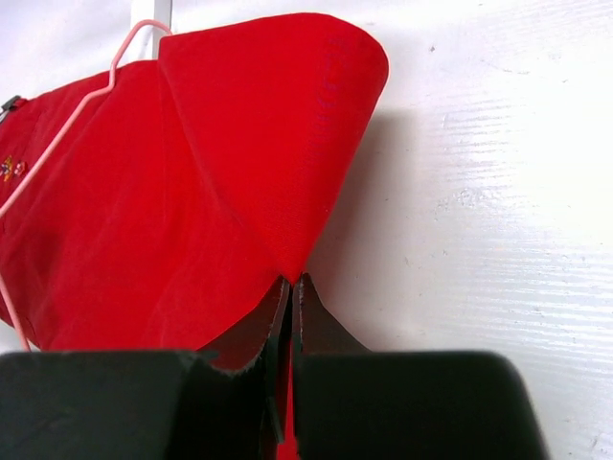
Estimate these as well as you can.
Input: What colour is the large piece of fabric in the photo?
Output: The fabric is red.
Input: Is the spot @ (260, 172) located more distant from the camera compared to point (361, 215)? Yes or no?
Output: No
Input: How much farther off is point (64, 53) than point (175, 180)?
Output: Around 7.4 inches deeper.
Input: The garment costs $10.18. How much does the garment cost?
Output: The garment costs $10.18.
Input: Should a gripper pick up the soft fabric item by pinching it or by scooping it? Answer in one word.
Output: Pinching
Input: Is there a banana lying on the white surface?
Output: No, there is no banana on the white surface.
